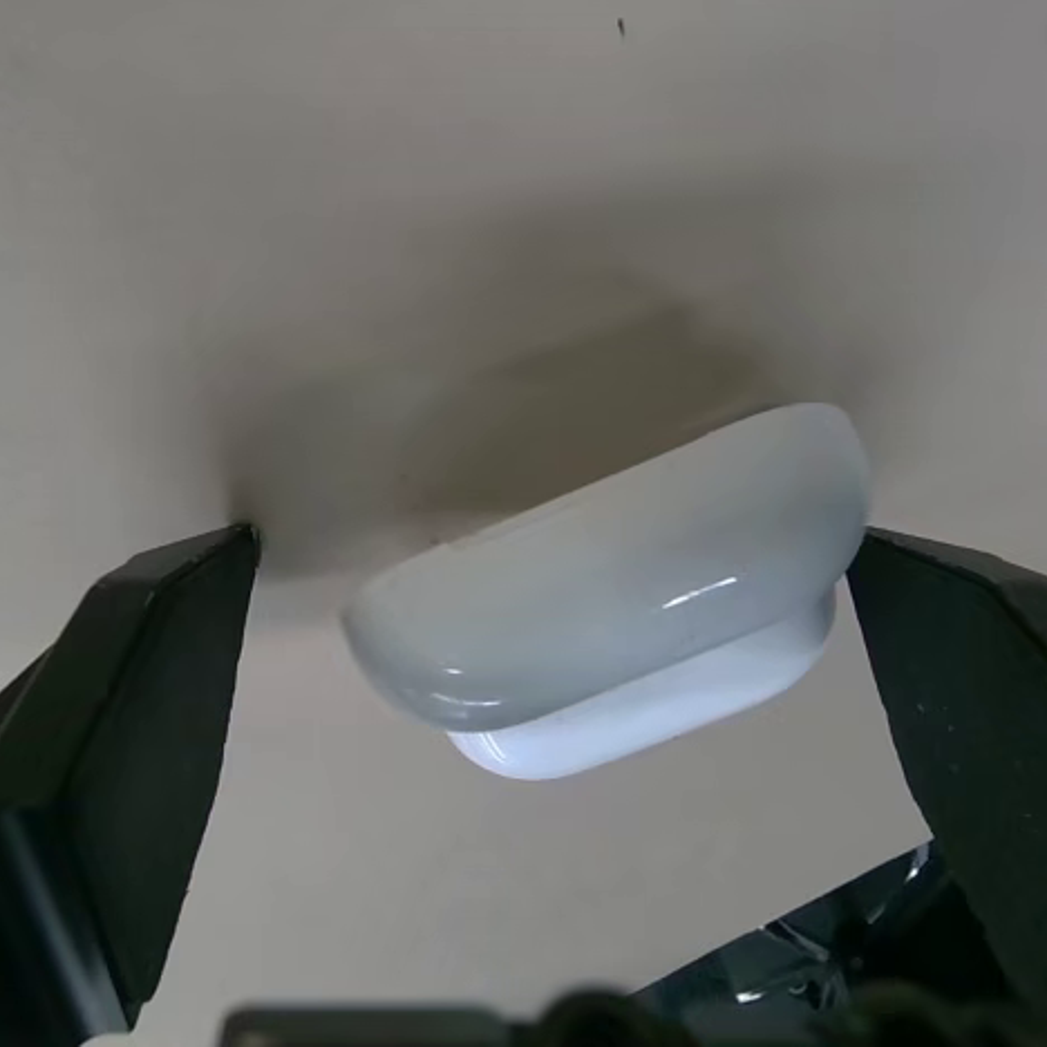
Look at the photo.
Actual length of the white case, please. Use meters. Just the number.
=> 0.048
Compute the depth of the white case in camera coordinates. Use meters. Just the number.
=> 0.078
